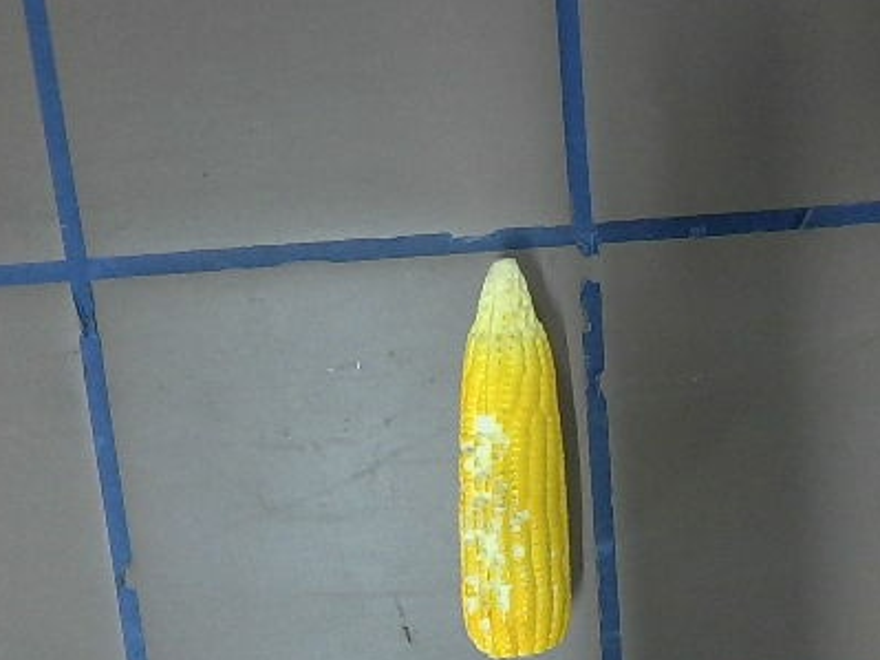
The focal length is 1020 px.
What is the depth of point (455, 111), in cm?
47.2
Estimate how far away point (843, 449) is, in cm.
50.4
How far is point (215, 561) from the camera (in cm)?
51.5
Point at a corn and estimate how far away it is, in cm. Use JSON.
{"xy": [517, 583], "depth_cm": 47.3}
